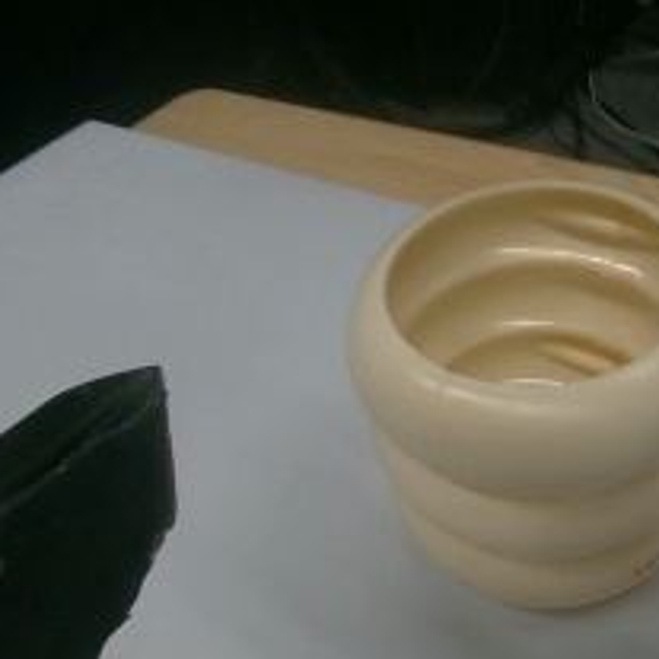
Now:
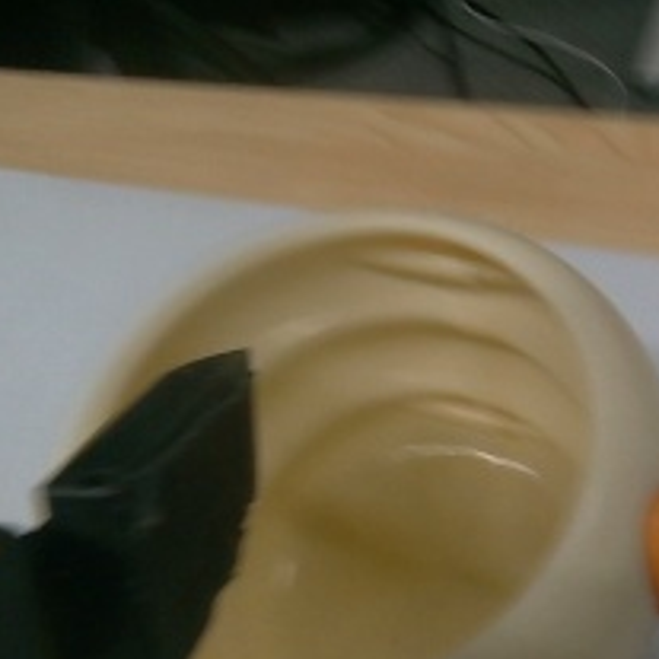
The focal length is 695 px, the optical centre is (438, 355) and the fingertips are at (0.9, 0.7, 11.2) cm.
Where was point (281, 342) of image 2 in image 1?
[471, 268]
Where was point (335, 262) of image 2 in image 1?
[521, 214]
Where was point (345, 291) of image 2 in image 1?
[523, 236]
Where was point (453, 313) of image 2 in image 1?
[597, 260]
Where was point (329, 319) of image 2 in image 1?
[508, 255]
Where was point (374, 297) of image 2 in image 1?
[542, 244]
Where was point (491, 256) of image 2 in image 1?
[644, 212]
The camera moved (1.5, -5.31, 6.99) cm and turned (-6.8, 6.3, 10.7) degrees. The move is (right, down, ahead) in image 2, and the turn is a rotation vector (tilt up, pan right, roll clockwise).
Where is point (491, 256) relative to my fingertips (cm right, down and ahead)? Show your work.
Match in image 1: (644, 212)
Lens distortion: small
Corrected for the turn = (644, 212) rotated by (6.8, -6.3, -10.7) degrees = (531, 99)
Disparity in y = 99 - 256 = -157 px
Pixels from centre = 99 - 355 = -256 px
Depth = (focal length · move down - pixels from centre · move ahead) / disparity = (695 · (-5.31) - (-256) · 6.99) / (-157) = (-3690.45 - (-1789.44)) / (-157) = -1901.01 / (-157) = 12.1 cm
Right of the camera = (x - centre x) · depth / focal length = (491 - 438) · 12.1 / 695 = 0.9 cm
Down from the camera = (y - centre y) · depth / focal length = (256 - 355) · 12.1 / 695 = -1.7 cm
Offset = (right, down, depth) - fingertips = (0.9, -1.7, 12.1) - (0.9, 0.7, 11.2) = (0.0, -2.4, 0.9) cm
Would the fingertips close on that exact spot? no
